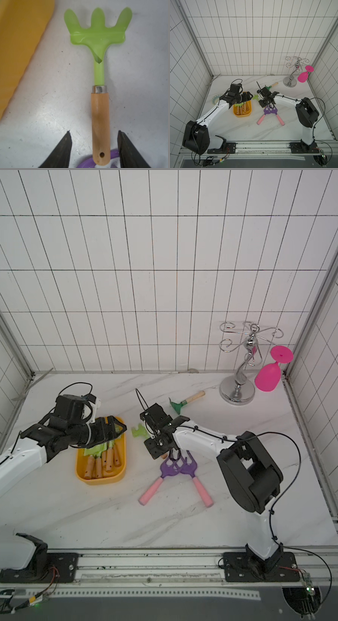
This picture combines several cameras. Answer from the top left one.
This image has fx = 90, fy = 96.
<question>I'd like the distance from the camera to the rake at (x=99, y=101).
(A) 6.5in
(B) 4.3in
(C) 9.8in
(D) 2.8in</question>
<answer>(B) 4.3in</answer>
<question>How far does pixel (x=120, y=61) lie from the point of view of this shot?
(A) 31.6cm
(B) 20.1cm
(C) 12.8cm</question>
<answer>(C) 12.8cm</answer>
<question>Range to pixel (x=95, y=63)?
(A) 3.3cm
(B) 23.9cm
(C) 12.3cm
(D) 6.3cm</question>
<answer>(C) 12.3cm</answer>
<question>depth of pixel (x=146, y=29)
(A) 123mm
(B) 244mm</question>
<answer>(A) 123mm</answer>
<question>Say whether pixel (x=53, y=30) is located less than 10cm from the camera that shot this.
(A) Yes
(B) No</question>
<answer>(B) No</answer>
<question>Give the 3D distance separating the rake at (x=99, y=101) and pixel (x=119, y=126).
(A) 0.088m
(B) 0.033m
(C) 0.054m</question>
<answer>(C) 0.054m</answer>
